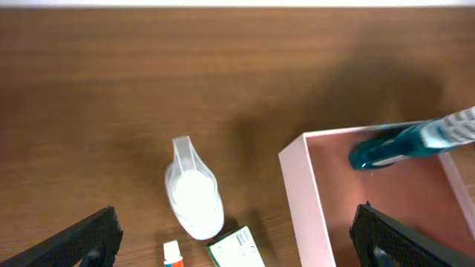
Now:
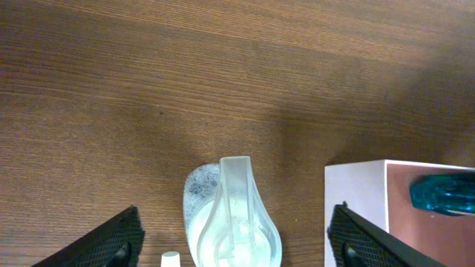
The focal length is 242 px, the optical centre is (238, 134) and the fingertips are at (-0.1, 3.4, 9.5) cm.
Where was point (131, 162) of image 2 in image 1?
[128, 181]
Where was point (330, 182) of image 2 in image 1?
[283, 164]
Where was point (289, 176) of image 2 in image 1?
[252, 168]
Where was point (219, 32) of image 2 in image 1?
[177, 72]
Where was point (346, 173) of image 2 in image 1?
[289, 153]
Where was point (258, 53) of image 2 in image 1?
[209, 81]
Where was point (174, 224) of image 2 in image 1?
[169, 220]
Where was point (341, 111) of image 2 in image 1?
[282, 110]
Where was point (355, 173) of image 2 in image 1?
[294, 151]
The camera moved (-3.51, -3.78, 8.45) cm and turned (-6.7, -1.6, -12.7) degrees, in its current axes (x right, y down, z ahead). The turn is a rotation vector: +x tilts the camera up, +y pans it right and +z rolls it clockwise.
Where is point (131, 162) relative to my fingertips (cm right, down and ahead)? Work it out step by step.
Match in image 1: (128, 181)
Lens distortion: small
Without the rotation = (128, 181) rotated by (6.7, 1.6, 12.7) degrees = (133, 128)
Shift in y = 128 - 162 = -34 px
Pixels from centre = 128 - 134 = -6 px
Depth = (focal length * move down - pixels from centre * move ahead) / shift = (242 * (-3.78) - (-6) * 8.45) / (-34) = (-914.76 - (-50.7)) / (-34) = -864.06 / (-34) = 25.4 cm
Right of the camera = (x - centre x) * depth / focal length = (131 - 238) * 25.4 / 242 = -11.2 cm
Down from the camera = (y - centre y) * depth / focal length = (162 - 134) * 25.4 / 242 = 2.9 cm
Offset = (right, down, depth) - fingertips = (-11.2, 2.9, 25.4) - (-0.1, 3.4, 9.5) = (-11.1, -0.5, 15.9) cm
Between the fingers? no
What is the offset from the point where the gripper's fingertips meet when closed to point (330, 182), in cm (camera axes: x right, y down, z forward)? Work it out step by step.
Match in image 1: (283, 164)
Lens distortion: small
Without the rotation = (283, 164) rotated by (6.7, 1.6, 12.7) degrees = (285, 146)
Shift in x = 285 - 330 = -45 px
Pixels from centre = 285 - 238 = 47 px
Depth = (focal length * move right - pixels from centre * move ahead) / shift = (242 * (-3.51) - 47 * 8.45) / (-45) = (-849.42 - 397.15) / (-45) = -1246.57 / (-45) = 27.7 cm
Right of the camera ≈ 10.7 cm
Down from the camera ≈ 5.6 cm
Offset = (right, down, depth) - fingertips = (10.7, 5.6, 27.7) - (-0.1, 3.4, 9.5) = (10.8, 2.2, 18.2) cm
Between the fingers? no
